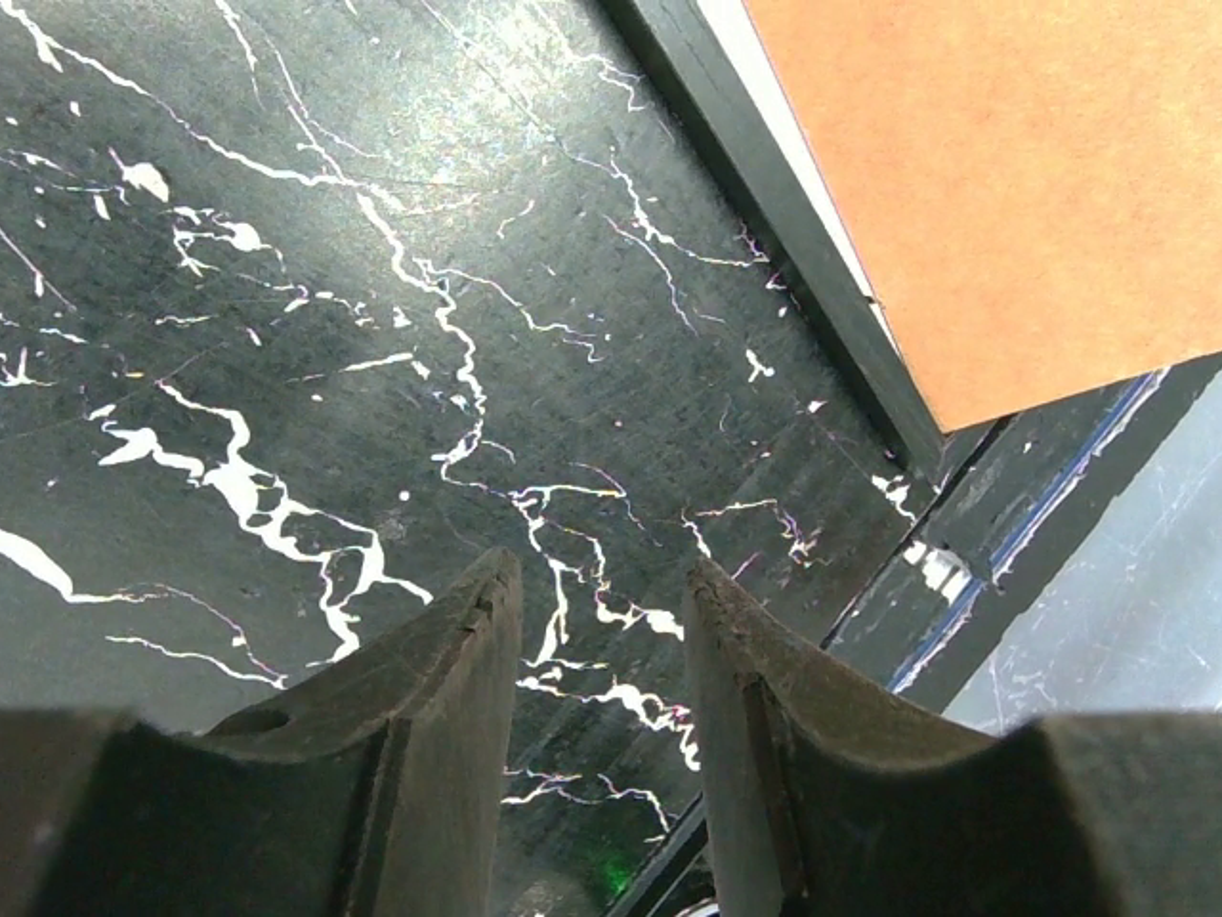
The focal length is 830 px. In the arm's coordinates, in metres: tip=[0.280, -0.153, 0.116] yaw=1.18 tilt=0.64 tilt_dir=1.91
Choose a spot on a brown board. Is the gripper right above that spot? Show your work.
Brown board: pixel (1129, 176)
Spot straight below the gripper: (427, 388)
Gap right in the image ≈ 0.196 m
Gap up in the image ≈ 0.052 m
Image right, in the arm's axes = (cos(yaw), sin(yaw)) = (cos(1.18), sin(1.18)) = (0.381, 0.925)
Image up, in the arm's axes = (-sin(yaw), cos(yaw)) = (-0.925, 0.381)
Move = gap right × image right + gap up × image up = 0.196 × (0.381, 0.925) + 0.052 × (-0.925, 0.381) = (0.027, 0.201) m
Target = tip + move = (0.280, -0.153) + (0.027, 0.201) = (0.307, 0.048) m
Distance to move = √(0.027² + 0.201²) = 0.203 m
Lined up (within 0.02 m)? 0.203 ≥ 0.02, so no
